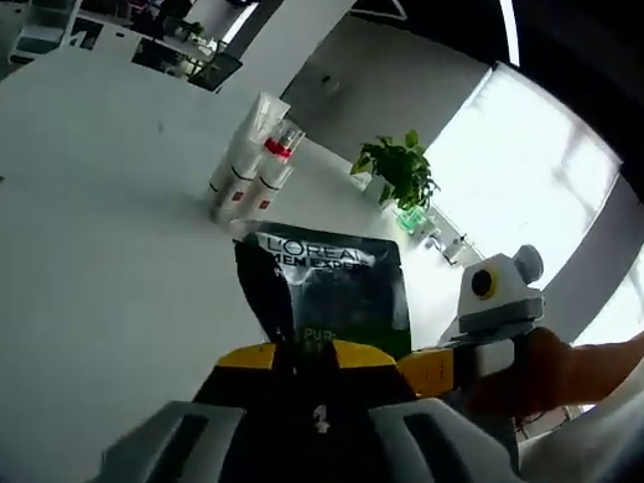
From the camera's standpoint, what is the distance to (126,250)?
21.3cm

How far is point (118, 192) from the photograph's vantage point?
0.819 feet

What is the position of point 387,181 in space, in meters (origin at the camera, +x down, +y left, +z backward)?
(-0.243, -0.269, -1.032)

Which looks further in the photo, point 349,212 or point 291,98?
point 291,98

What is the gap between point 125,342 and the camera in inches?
6.13

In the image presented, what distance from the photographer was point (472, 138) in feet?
6.903

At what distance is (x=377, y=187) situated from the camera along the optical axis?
1.075 meters

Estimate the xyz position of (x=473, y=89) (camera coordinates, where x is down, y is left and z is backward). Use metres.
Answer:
(-1.521, -1.610, -2.034)

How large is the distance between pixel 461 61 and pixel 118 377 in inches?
130.07

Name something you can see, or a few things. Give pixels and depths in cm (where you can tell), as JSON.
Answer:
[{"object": "sachet", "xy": [333, 292], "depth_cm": 13.9}, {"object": "bench", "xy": [66, 260]}]

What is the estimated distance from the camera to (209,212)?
355mm

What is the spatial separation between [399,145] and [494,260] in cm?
101.1

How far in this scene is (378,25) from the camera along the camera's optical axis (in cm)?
254.8

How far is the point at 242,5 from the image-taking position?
326.7cm

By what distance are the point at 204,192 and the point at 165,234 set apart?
0.440 feet

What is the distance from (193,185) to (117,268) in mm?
216

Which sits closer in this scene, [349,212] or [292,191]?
[292,191]

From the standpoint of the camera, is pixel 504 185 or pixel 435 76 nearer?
pixel 504 185
